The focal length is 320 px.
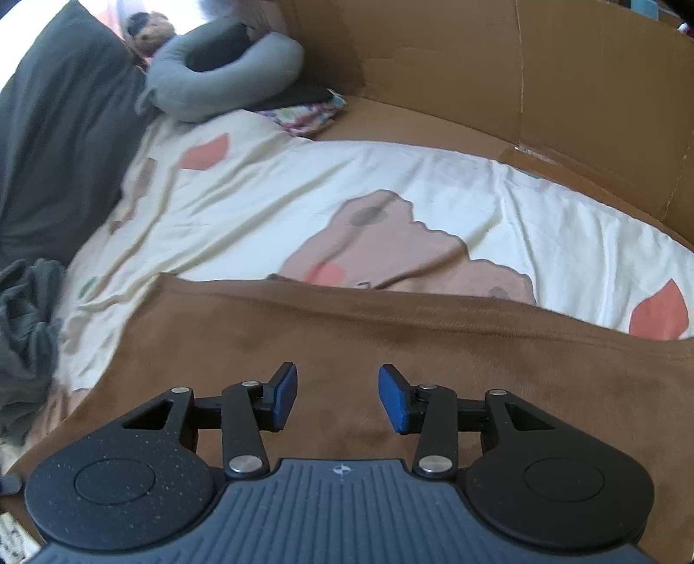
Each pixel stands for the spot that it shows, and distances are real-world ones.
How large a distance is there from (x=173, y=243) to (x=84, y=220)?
316mm

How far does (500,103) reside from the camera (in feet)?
1.00

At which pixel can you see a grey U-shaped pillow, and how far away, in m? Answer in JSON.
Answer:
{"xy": [225, 83], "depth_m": 0.377}

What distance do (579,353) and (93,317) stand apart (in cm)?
53.5

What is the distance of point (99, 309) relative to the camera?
352 mm

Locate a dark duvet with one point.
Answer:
(57, 142)

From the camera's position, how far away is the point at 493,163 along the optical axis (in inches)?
11.39

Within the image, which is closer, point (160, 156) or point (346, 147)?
point (346, 147)

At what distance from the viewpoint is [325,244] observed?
0.936ft

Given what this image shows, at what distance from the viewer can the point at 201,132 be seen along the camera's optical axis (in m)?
0.40

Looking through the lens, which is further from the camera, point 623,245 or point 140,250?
point 140,250

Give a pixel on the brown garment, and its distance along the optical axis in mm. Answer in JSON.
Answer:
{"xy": [391, 330], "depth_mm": 224}

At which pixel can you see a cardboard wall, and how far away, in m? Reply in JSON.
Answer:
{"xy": [521, 79], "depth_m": 0.257}

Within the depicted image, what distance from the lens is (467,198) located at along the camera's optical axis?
27.0 centimetres

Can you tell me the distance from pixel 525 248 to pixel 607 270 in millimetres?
75

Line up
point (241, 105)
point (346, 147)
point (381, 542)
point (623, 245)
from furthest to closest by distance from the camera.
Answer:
point (241, 105) > point (346, 147) > point (623, 245) > point (381, 542)

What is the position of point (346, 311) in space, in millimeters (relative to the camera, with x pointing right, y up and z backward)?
(1, -12, -243)

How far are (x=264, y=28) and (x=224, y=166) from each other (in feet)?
1.06

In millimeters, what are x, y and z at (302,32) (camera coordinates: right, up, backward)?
(-74, 452, -423)

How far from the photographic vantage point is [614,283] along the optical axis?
0.19 metres

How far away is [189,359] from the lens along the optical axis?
0.26 metres
